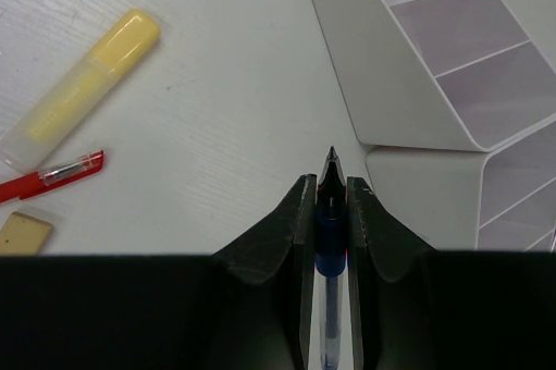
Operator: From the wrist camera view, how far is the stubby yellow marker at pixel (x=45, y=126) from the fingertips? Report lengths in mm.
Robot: about 193 millimetres
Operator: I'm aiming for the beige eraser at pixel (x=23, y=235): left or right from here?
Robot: left
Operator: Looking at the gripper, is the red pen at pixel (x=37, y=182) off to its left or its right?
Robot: left
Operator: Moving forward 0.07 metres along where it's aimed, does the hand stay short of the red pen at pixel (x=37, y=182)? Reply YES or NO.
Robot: NO
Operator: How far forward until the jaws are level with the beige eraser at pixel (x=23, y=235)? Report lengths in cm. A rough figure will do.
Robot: about 3 centimetres
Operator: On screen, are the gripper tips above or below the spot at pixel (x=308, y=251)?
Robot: above
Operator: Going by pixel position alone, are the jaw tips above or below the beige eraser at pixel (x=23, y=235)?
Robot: above
